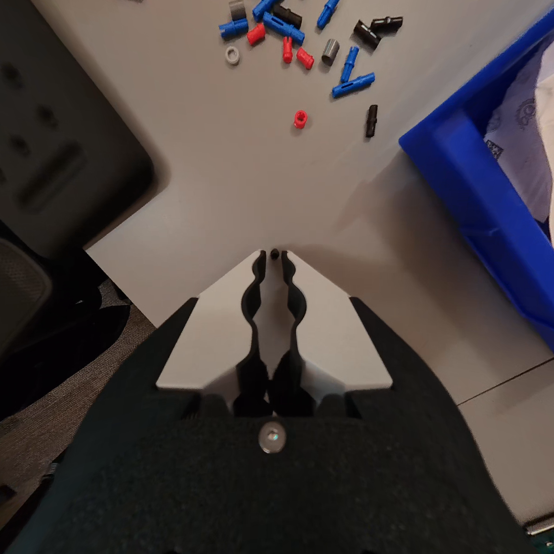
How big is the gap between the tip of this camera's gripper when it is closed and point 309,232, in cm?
3.0

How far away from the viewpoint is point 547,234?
0.133 meters

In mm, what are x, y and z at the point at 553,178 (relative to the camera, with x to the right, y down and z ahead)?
(117, -42, 99)

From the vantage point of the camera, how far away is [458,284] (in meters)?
0.172

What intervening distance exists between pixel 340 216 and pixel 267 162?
0.060 metres

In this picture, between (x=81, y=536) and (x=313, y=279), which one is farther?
(x=313, y=279)

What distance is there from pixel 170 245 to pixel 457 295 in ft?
0.701

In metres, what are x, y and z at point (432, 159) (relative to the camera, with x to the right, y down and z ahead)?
(0.076, -0.057, 0.113)

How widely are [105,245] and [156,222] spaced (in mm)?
41

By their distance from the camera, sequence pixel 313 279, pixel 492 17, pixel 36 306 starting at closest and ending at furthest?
pixel 313 279, pixel 492 17, pixel 36 306

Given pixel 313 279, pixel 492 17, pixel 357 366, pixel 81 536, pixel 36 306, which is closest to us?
pixel 81 536

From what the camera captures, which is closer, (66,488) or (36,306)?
(66,488)

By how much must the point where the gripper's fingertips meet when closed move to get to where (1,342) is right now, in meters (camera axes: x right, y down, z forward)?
(-0.239, 0.073, 0.050)

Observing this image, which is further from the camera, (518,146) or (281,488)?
(518,146)

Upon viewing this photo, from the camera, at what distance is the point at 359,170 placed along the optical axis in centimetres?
15.1

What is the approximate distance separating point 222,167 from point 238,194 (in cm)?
1.9

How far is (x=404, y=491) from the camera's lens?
0.138 ft

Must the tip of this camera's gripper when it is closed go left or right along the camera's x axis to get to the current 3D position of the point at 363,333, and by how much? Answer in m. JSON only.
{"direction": "right", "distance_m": 0.030}

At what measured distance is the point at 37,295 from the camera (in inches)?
7.83

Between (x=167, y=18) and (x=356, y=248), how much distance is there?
0.174 m

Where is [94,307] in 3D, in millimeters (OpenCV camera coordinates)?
(-360, 60, 459)

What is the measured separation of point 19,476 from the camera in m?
1.188

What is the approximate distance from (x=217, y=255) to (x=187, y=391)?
0.114m

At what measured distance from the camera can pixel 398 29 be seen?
0.131m

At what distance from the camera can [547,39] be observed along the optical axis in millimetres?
97

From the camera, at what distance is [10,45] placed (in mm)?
116

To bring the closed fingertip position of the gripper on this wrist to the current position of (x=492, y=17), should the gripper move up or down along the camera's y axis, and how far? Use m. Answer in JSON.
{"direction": "up", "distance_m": 0.129}
